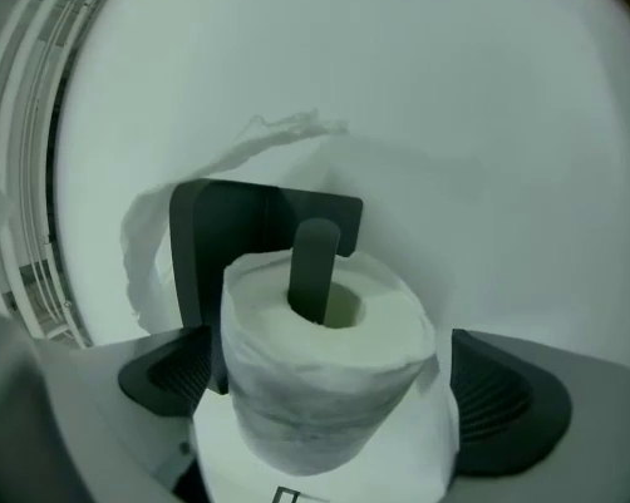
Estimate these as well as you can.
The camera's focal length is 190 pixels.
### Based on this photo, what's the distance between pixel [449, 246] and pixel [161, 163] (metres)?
0.335

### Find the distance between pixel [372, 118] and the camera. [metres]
0.138

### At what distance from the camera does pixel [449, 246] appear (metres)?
0.144

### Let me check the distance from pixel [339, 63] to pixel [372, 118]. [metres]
0.067

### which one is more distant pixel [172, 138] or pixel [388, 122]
pixel [172, 138]

